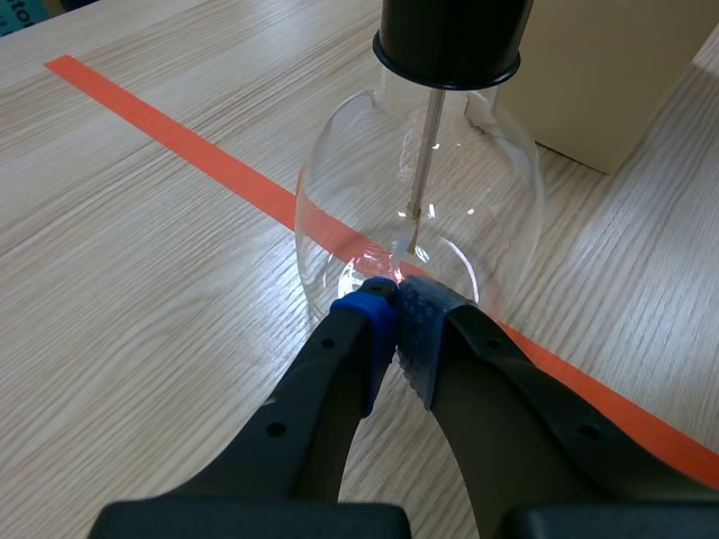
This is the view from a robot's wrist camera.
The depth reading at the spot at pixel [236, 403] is 18.0 cm.
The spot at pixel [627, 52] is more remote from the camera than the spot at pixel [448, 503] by 5.5 cm.
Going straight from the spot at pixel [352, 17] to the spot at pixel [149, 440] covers 35.1 cm.
